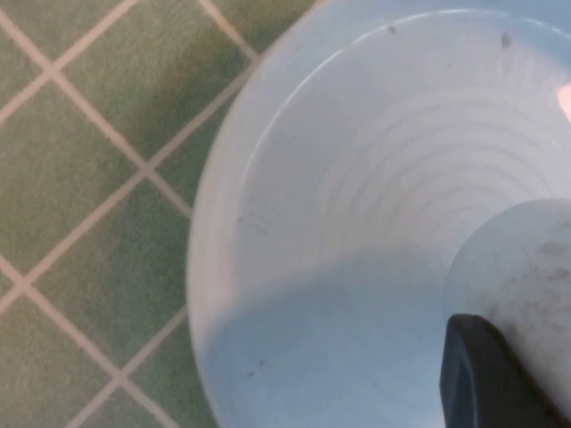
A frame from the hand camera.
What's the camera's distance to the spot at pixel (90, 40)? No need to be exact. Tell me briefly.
178mm, roughly.
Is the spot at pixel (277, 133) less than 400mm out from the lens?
yes
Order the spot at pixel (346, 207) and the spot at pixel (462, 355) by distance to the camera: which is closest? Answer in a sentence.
The closer one is the spot at pixel (462, 355).
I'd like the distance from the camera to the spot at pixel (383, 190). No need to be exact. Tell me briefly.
Somewhere near 181mm.
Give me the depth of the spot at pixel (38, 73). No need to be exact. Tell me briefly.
Depth: 175mm.
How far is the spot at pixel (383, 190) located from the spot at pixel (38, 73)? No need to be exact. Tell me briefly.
Around 118mm, point to point.
